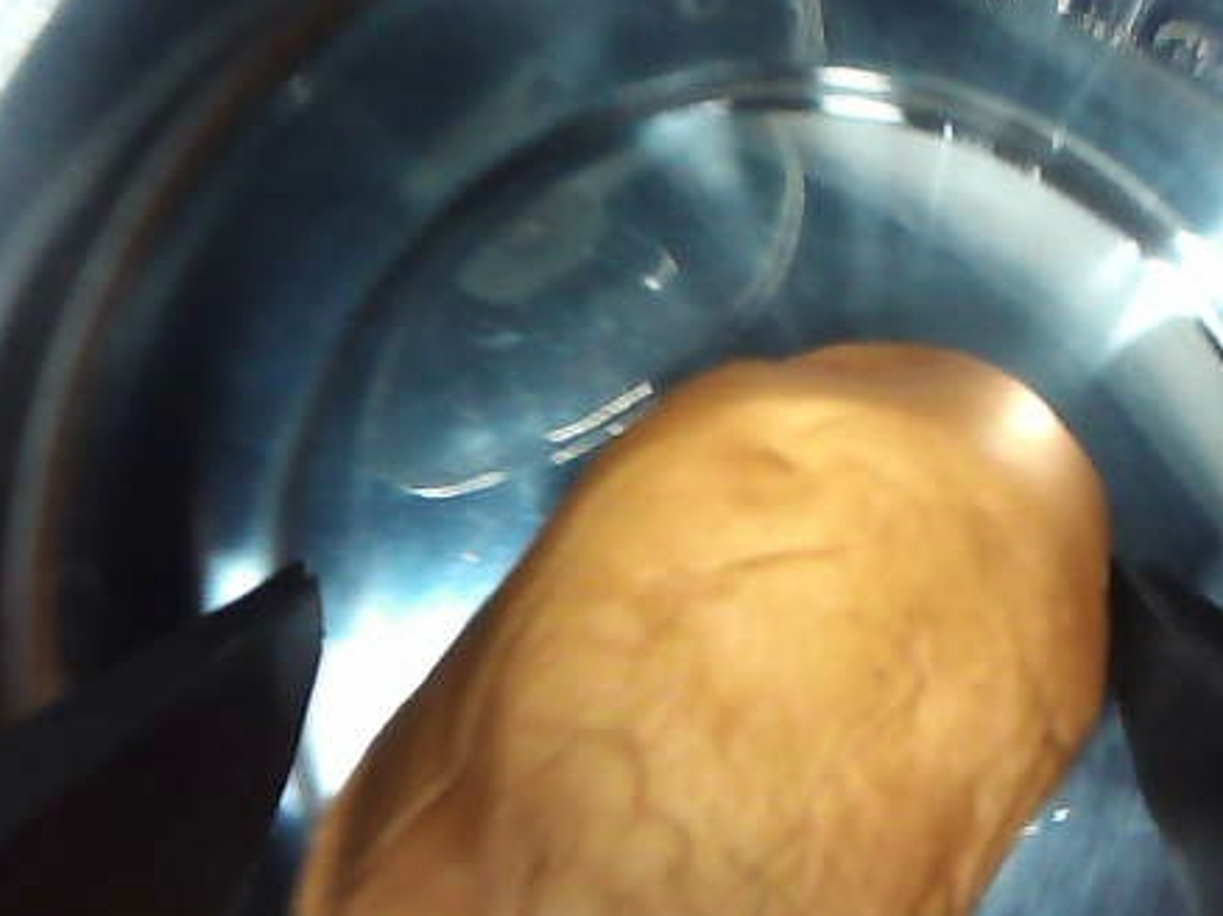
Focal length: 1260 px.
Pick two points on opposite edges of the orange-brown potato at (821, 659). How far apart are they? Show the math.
Actual size ≈ 5.7 cm
Opposite edges: (445, 659), (1104, 659)
Apparent size = 1104 − 445 = 659 px
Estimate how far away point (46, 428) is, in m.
0.153
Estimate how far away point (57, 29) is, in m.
0.137
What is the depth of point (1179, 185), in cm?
15.3
